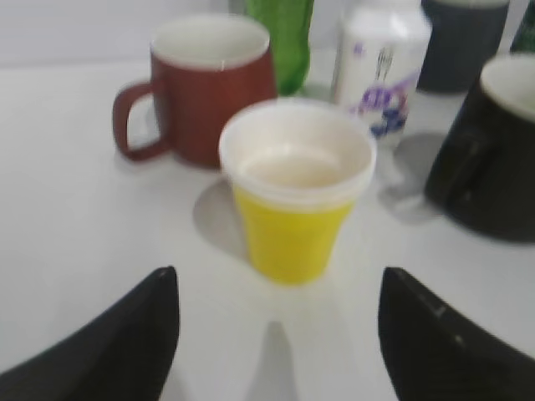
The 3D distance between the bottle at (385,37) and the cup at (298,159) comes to 11 cm.
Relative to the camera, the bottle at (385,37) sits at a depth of 26 cm.
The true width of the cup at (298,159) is 7 cm.
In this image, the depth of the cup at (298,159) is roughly 22 cm.
